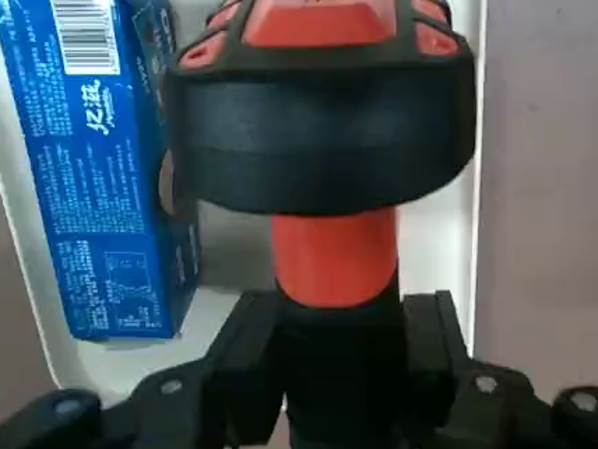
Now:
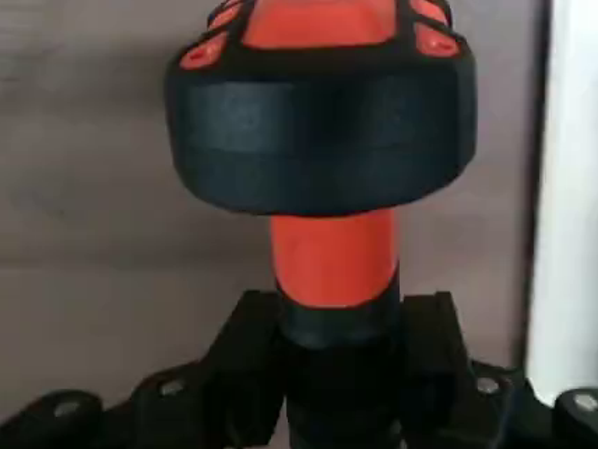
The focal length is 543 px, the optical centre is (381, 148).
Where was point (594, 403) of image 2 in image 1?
on the gripper
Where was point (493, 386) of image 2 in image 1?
on the gripper
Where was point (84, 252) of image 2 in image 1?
out of view
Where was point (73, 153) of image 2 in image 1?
out of view
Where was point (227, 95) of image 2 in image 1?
on the gripper
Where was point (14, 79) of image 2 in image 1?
out of view
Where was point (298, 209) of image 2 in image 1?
on the gripper
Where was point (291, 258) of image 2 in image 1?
on the gripper
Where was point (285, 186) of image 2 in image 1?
on the gripper
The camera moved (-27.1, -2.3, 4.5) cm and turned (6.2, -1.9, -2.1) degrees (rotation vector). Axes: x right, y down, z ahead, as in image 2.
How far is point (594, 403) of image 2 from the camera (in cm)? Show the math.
In image 1: it moves with the camera, so can't triangulate
Depth by eye ≈ 9.4 cm
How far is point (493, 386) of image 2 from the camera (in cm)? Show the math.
In image 1: it moves with the camera, so can't triangulate
Depth by eye ≈ 10.2 cm
